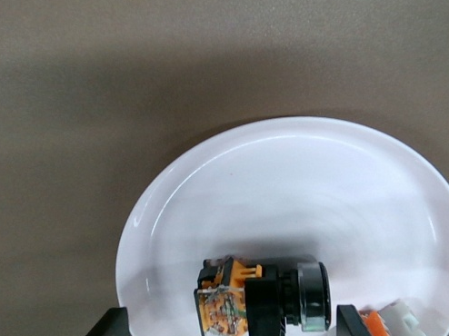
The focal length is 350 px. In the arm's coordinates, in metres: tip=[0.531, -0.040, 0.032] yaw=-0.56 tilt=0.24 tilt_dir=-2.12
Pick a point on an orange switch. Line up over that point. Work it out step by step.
Orange switch: pixel (258, 298)
Spot straight below the gripper: (233, 296)
Gap right in the picture ≈ 0.012 m
Gap up in the picture ≈ -0.001 m
Picture right, in the arm's axes = (cos(yaw), sin(yaw)) = (cos(-0.56), sin(-0.56)) = (0.847, -0.531)
Picture up, in the arm's axes = (-sin(yaw), cos(yaw)) = (0.531, 0.847)
Move = gap right · picture right + gap up · picture up = 0.012 · (0.847, -0.531) + (-0.001) · (0.531, 0.847) = (0.010, -0.007) m
New position = tip + move = (0.531, -0.040) + (0.010, -0.007) = (0.541, -0.047) m
Length of the move = √(0.010² + (-0.007)²) = 0.012 m
Already lined up (within 0.02 m)? 0.012 < 0.02, so yes
